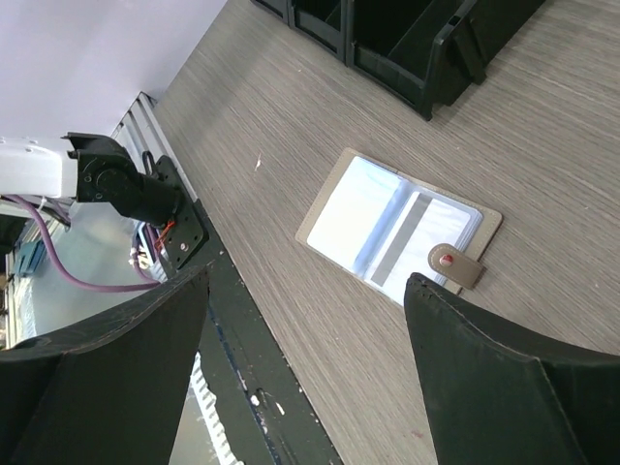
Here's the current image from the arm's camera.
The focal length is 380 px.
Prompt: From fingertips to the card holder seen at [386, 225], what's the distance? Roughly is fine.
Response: 19 centimetres

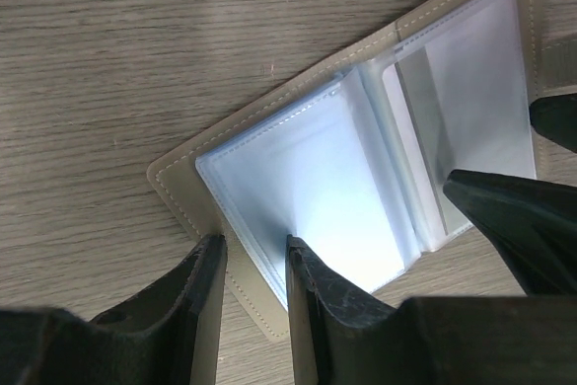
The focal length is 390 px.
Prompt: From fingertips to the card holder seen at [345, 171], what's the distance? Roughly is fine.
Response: 5 centimetres

